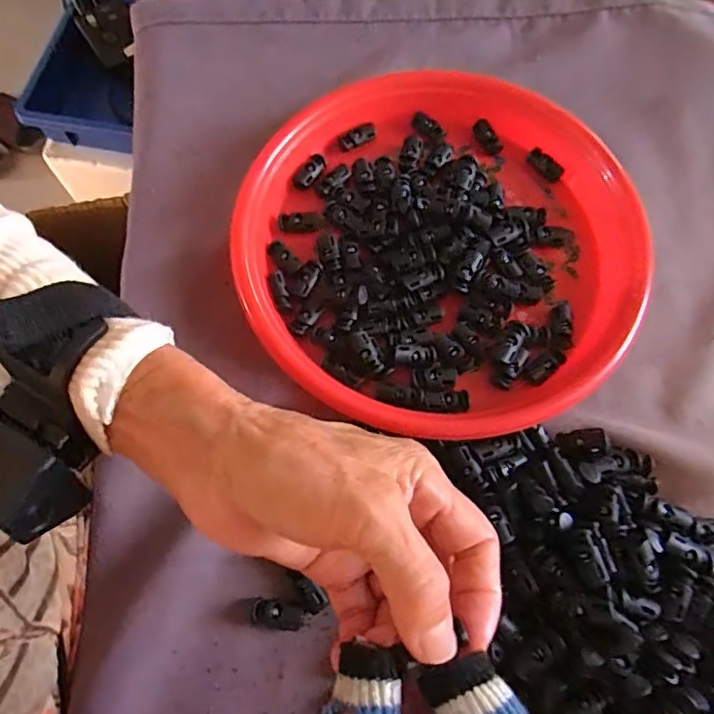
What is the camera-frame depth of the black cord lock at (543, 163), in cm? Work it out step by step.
Opposite edges: (529, 152), (560, 179)
Actual span across the view: about 2.9 cm
Apparent span = sqrt((560 - 529)^2 + (179 - 152)^2) = 41 px
Focal length: about 560 px
Distance from the camera = focal length * actual span / apparent span = 560 * 2.9 / 41 = 39.6 cm
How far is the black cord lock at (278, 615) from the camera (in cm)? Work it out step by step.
Opposite edges: (250, 612), (306, 618)
Actual span across the view: about 3.0 cm
Apparent span = sqrt((306 - 250)^2 + (618 - 612)^2) = 56 px
Distance from the camera = focal length * actual span / apparent span = 560 * 3.0 / 56 = 30.0 cm
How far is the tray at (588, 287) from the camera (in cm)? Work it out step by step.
Opposite edges: (229, 252), (653, 252)
Actual span across the view: about 27.5 cm
Apparent span = 653 - 229 = 424 px
Distance from the camera = focal length * actual span / apparent span = 560 * 27.5 / 424 = 36.3 cm
